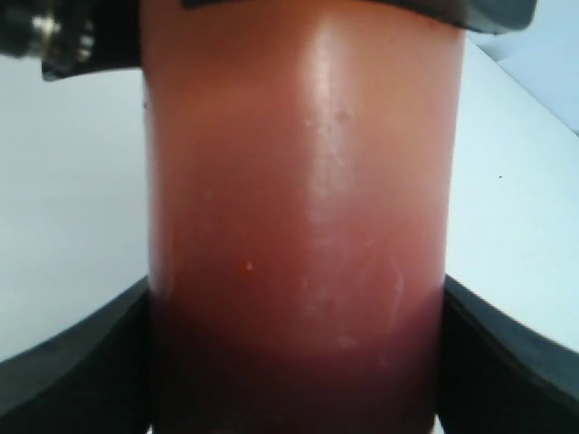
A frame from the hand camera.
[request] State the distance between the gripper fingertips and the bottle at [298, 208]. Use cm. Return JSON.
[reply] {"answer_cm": 5.8}
